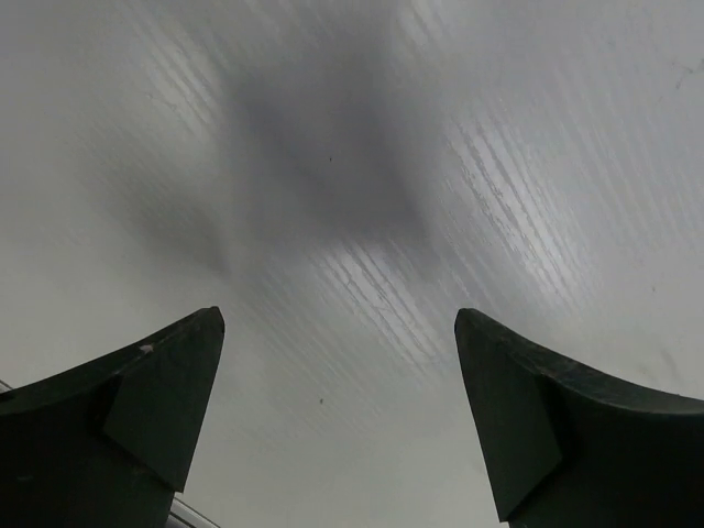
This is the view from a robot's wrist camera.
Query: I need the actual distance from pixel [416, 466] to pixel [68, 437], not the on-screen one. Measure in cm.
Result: 18.0
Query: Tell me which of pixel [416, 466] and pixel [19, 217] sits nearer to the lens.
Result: pixel [19, 217]
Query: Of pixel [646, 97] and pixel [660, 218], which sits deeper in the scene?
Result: pixel [660, 218]
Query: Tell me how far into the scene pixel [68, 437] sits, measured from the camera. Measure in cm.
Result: 7.2
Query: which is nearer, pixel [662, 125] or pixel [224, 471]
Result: pixel [662, 125]
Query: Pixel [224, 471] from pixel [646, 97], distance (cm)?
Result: 23.5
